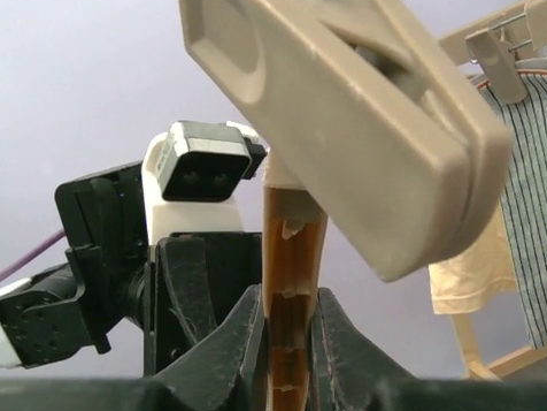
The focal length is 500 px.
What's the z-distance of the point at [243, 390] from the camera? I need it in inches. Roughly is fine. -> 3
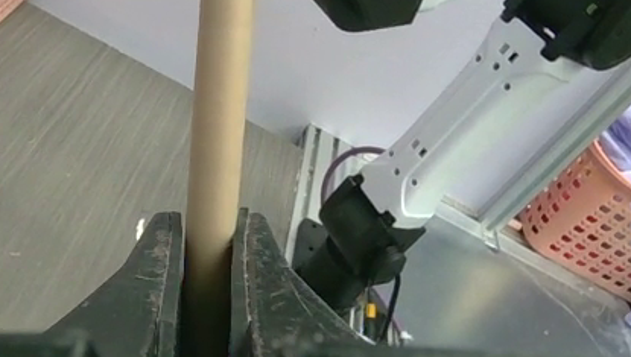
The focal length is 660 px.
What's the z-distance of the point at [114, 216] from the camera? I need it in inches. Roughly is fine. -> 25
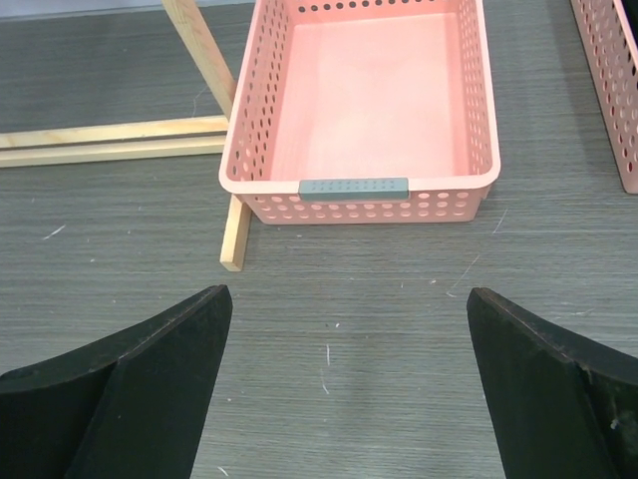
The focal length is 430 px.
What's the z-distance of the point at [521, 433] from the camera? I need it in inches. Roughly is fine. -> 4
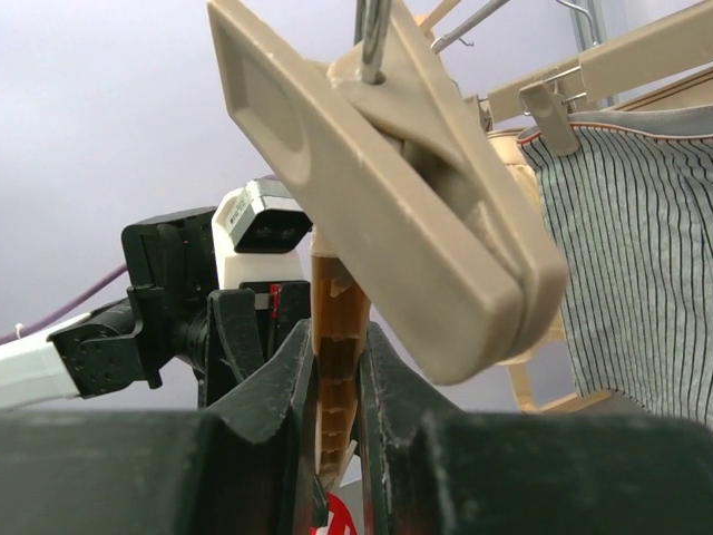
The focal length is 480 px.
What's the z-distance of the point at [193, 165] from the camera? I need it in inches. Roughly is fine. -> 28
